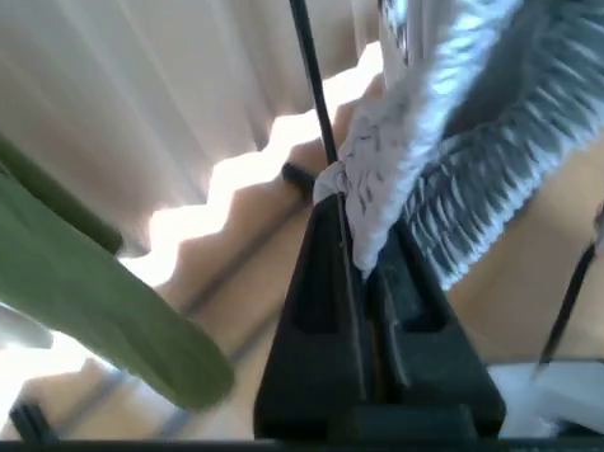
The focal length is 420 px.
Can you tell how far the spot at (284, 116) is from the camera, in inches?
39.4
I need to know which of the spot at (80, 359) and the spot at (209, 47) is farther from the camera.
spot at (80, 359)
How far is the spot at (233, 75) from the spot at (284, 116), in inches?
7.5
How much distance separates the camera from the spot at (233, 75), in inches?
33.1
Would the spot at (555, 248) be more than 62 inches from the camera in this shot?
no
How far away does the spot at (167, 73) sit from the point where this was shot, in inches?
29.7
